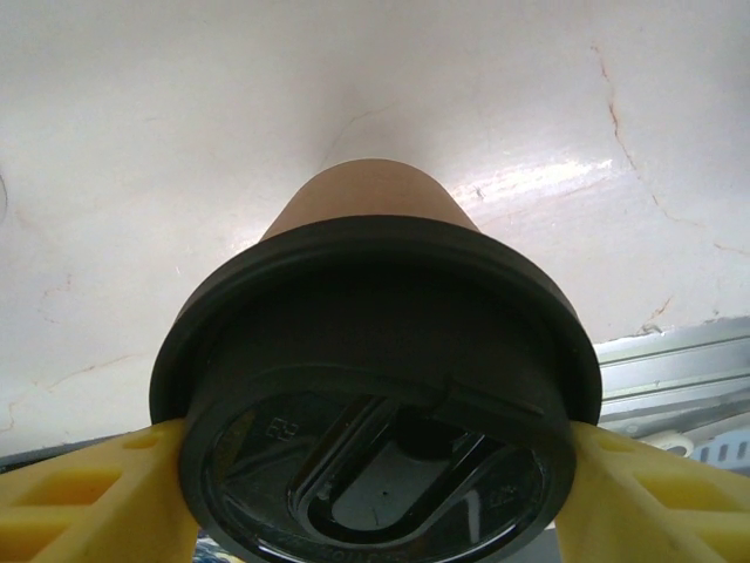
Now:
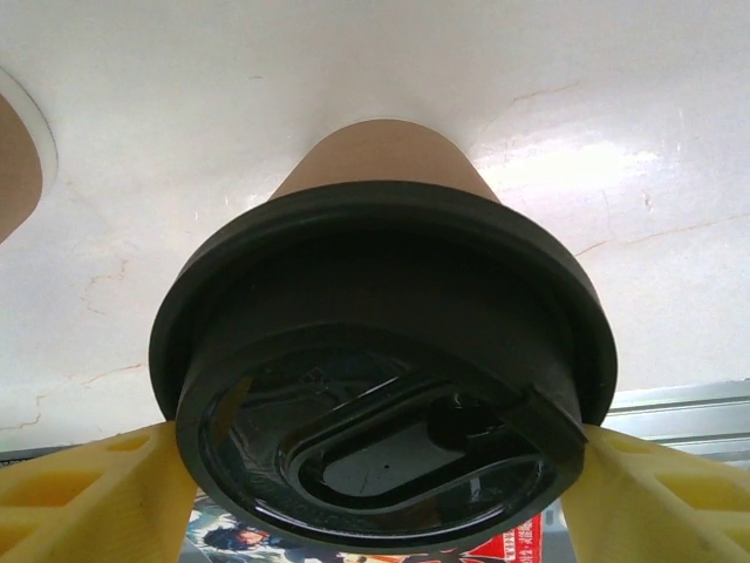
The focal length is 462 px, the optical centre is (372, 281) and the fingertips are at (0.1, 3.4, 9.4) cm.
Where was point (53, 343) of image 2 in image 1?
[18, 352]
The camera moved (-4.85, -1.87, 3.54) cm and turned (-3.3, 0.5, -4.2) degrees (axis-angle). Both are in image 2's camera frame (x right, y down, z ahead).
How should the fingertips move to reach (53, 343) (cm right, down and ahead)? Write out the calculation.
In image 1: (18, 352)
Lens distortion: small
Corrected for the turn = (18, 352) rotated by (3.3, -0.5, 4.2) degrees = (10, 299)
Shift in y = 299 − 343 = -44 px
Pixels from centre = 299 − 281 = 18 px
Depth = (focal length × move down − pixels from centre × move ahead) / shift = (462 × (-1.87) − 18 × 3.54) / (-44) = (-863.94 − 63.72) / (-44) = -927.66 / (-44) = 21.1 cm
Right of the camera ≈ -14.8 cm
Down from the camera ≈ 2.8 cm
Offset = (right, down, depth) − fingertips = (-14.8, 2.8, 21.1) − (0.1, 3.4, 9.4) = (-14.9, -0.6, 11.7) cm
Between the fingers? no
